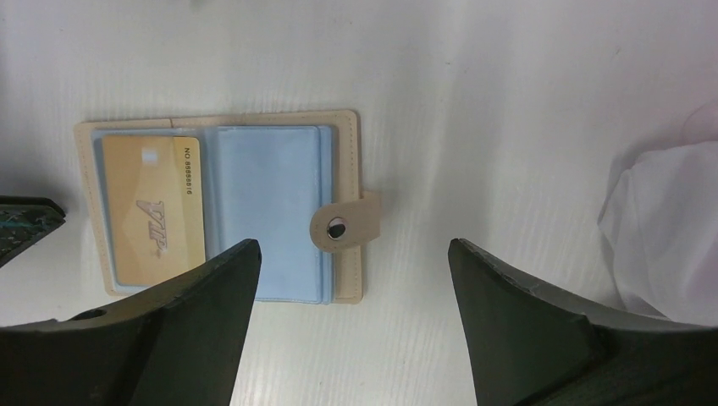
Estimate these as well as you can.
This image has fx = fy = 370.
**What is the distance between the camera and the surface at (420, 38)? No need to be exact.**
18 cm

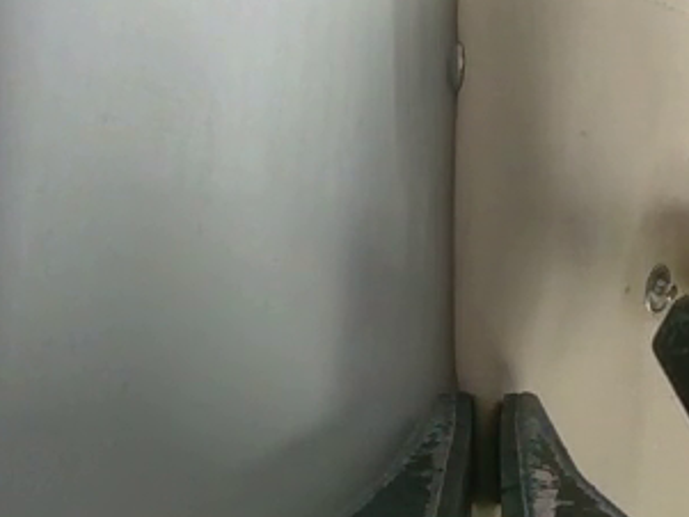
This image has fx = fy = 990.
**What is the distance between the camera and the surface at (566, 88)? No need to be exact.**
14 cm

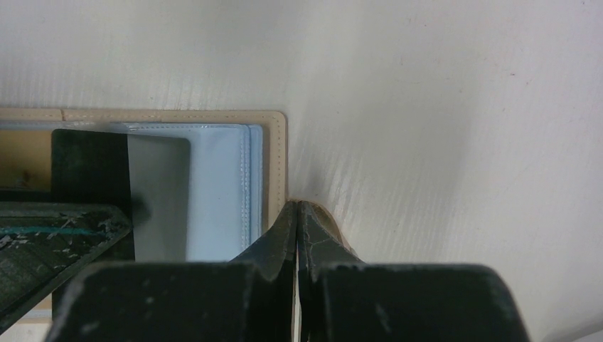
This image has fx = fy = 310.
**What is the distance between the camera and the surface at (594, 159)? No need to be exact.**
16 cm

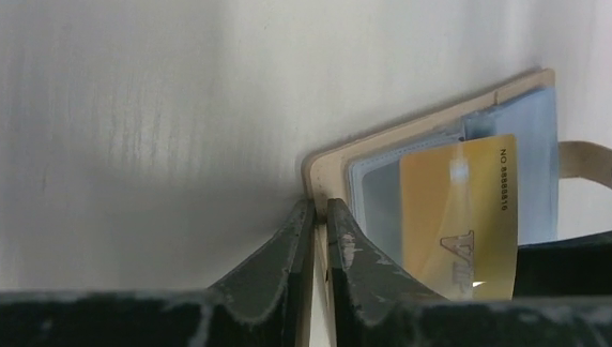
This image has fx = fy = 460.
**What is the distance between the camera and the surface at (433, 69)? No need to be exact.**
18 cm

